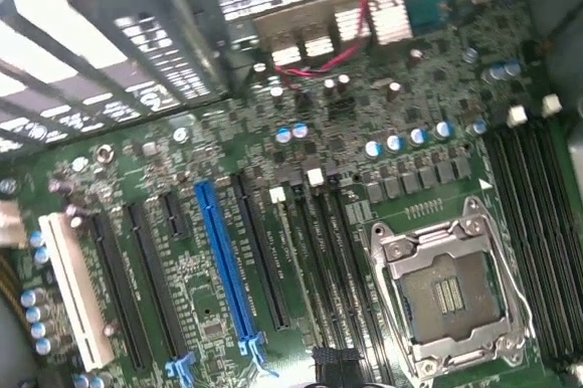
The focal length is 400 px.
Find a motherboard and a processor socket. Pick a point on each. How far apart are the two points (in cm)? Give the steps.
Motherboard: pixel (380, 210), depth ~ 22.6 cm
Processor socket: pixel (447, 287), depth ~ 22.6 cm
Difference across the image ~ 5.9 cm
Depth difference = 22.6 - 22.6 = 0.0 cm
Distance = sqrt(difference across the image**2 + depth difference**2) = sqrt(5.9**2 + 0.0**2) = 5.9 cm
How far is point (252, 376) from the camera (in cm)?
22.6
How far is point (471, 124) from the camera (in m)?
0.226
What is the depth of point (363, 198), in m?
0.226
